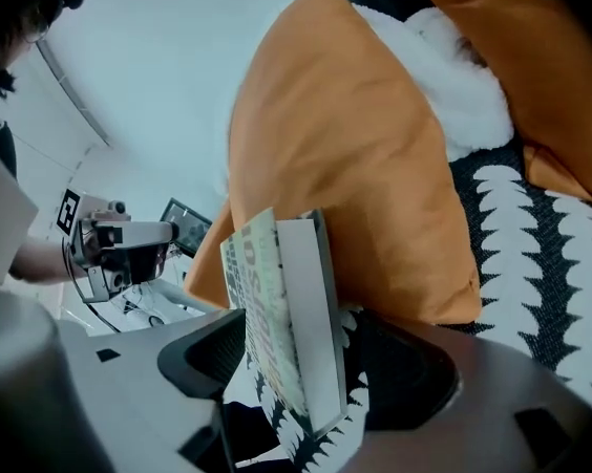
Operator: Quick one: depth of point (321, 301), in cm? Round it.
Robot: 7
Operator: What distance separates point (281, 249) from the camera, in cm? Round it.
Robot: 7
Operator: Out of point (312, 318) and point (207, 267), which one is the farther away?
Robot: point (207, 267)
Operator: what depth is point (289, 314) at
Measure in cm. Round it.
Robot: 7
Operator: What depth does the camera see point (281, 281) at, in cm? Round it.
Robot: 7
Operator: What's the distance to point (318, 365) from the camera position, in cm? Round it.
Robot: 6
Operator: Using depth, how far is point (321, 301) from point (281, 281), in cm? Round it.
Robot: 2
